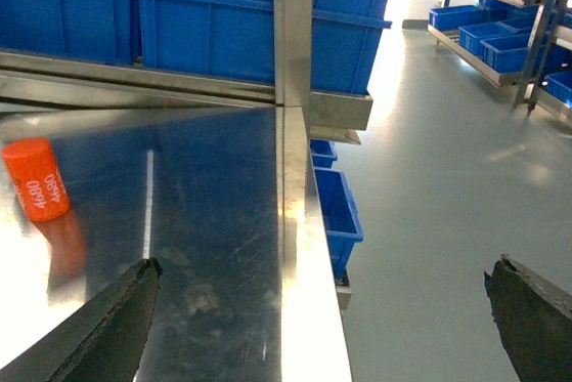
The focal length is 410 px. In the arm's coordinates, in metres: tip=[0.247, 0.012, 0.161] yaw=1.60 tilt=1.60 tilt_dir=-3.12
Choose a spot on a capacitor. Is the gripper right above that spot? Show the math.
Capacitor: pixel (37, 180)
Going straight down, the gripper lands: below the picture
Offset right in the picture ≈ -0.275 m
Offset up in the picture ≈ 0.303 m
Picture right, in the arm's axes = (cos(yaw), sin(yaw)) = (cos(1.60), sin(1.60)) = (-0.029, 1.000)
Picture up, in the arm's axes = (-sin(yaw), cos(yaw)) = (-1.000, -0.029)
Move = offset right · picture right + offset up · picture up = -0.275 · (-0.029, 1.000) + 0.303 · (-1.000, -0.029) = (-0.295, -0.284) m
New position = tip + move = (0.247, 0.012) + (-0.295, -0.284) = (-0.048, -0.272) m
Distance to move = √((-0.295)² + (-0.284)²) = 0.409 m
Lined up (within 0.02 m)? 0.409 ≥ 0.02, so no
